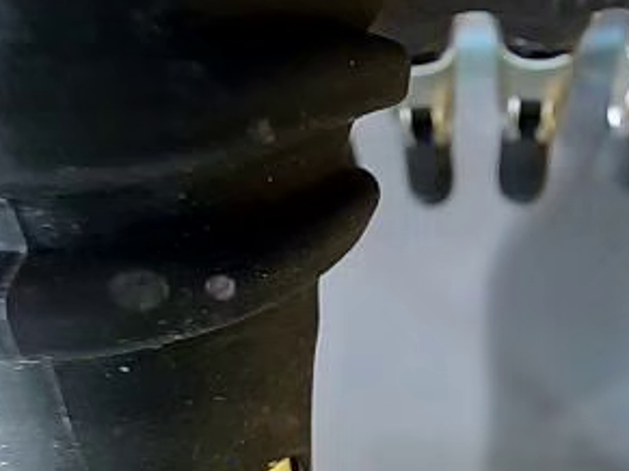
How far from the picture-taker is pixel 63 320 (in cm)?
6.4

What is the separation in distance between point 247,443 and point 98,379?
0.021 m

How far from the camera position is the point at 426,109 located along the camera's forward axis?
0.555 feet

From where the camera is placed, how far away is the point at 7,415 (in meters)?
0.077

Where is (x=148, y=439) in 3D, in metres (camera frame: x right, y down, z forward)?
(-0.018, 0.023, 0.078)

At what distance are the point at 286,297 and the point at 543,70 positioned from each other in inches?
4.46

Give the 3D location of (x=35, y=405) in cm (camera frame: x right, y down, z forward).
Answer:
(-2.9, 1.8, 7.5)

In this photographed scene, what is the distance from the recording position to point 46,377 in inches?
2.86

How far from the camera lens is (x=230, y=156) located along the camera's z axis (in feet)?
0.200

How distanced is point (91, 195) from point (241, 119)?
1.5 cm

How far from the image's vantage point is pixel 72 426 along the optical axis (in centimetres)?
7.6

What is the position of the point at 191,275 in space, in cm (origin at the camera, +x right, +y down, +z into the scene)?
(-1.1, 0.4, 6.6)

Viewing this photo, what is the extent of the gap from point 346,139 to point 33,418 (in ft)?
0.151

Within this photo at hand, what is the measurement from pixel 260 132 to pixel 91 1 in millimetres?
16

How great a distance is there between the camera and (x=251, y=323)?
0.249 feet

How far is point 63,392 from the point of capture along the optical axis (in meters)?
0.074

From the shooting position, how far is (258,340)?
0.257 feet
